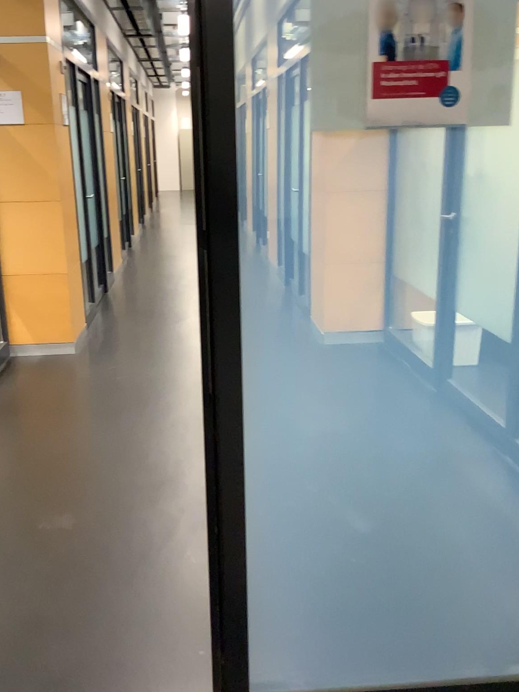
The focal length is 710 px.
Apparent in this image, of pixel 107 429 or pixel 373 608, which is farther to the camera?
pixel 107 429

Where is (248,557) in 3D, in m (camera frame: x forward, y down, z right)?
(1.66, 0.49, -0.02)

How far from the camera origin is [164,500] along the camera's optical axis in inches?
117

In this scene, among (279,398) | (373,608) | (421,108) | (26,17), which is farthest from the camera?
(26,17)

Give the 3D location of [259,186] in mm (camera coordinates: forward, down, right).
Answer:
(1469, -330, -1)

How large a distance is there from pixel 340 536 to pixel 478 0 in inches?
46.4

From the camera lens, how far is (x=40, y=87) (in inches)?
180

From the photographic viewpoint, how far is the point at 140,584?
7.90 feet

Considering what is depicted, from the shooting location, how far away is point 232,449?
1.59m

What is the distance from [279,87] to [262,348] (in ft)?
1.77

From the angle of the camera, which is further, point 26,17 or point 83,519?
point 26,17

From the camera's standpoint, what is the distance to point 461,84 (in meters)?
1.41

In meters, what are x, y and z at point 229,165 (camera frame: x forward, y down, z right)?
(1.44, -0.37, -0.06)

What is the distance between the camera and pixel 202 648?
2.10 metres

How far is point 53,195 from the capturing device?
4729mm

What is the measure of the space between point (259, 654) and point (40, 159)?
383 cm

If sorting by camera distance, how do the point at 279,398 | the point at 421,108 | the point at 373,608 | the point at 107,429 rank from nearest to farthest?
the point at 421,108
the point at 279,398
the point at 373,608
the point at 107,429

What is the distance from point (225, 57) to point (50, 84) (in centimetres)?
359

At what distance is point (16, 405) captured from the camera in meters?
4.05

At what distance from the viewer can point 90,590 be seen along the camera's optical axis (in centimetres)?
237

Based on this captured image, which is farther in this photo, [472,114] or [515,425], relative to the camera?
[515,425]

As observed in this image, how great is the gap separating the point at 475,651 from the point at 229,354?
99cm

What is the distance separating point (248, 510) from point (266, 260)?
57 cm
